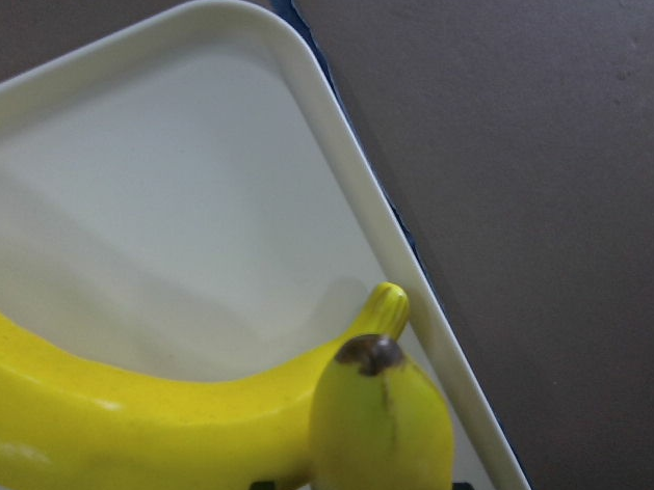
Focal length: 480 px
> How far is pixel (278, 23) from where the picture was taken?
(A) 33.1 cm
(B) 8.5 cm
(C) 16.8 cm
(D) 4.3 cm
C
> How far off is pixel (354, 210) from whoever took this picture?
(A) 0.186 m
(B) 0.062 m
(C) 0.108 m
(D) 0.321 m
A
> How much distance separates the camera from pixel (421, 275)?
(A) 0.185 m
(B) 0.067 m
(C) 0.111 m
A
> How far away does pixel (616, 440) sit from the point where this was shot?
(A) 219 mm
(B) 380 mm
A
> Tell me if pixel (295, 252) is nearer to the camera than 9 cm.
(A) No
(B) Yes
A
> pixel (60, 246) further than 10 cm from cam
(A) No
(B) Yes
B
